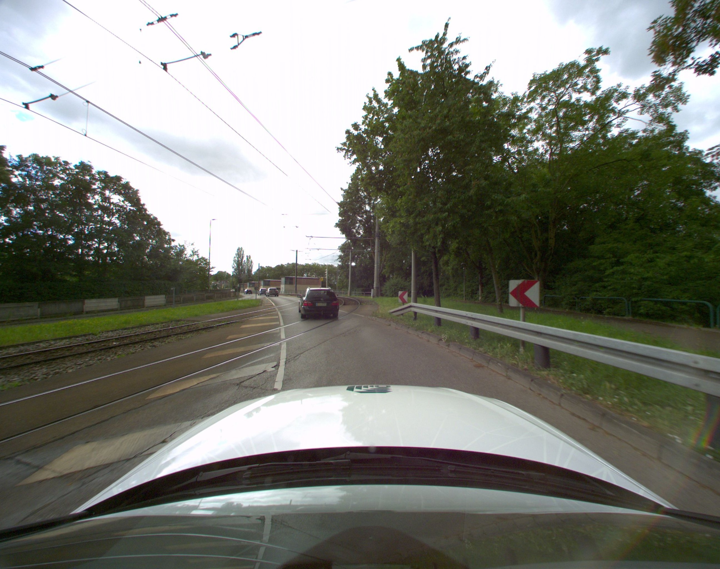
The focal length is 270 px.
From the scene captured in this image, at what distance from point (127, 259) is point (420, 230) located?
72.4 feet

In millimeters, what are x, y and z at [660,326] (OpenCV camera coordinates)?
(9835, 1427, 8979)

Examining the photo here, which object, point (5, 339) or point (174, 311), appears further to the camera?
point (174, 311)

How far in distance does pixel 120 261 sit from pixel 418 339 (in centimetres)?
2501

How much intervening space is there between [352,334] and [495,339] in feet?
13.6

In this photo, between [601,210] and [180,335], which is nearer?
[180,335]

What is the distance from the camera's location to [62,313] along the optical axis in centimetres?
1590

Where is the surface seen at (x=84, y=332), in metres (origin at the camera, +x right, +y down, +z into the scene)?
(-9.45, 1.66, 9.08)

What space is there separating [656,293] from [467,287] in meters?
19.3

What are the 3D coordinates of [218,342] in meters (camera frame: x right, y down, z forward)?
(-4.08, 1.63, 7.52)

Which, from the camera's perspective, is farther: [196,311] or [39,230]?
[39,230]

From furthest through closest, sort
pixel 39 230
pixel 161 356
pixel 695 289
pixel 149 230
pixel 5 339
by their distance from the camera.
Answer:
pixel 149 230, pixel 39 230, pixel 695 289, pixel 5 339, pixel 161 356

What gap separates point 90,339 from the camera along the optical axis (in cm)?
846

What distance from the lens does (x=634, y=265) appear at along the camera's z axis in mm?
11731

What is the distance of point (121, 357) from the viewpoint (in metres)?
6.03

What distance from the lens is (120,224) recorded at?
21.7 m

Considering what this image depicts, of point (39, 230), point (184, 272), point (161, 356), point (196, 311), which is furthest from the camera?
point (184, 272)

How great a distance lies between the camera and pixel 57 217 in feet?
54.0

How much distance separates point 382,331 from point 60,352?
842 centimetres

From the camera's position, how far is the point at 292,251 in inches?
2281

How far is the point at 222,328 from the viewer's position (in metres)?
9.86

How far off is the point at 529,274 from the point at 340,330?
18432mm

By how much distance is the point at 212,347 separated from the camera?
22.4 ft
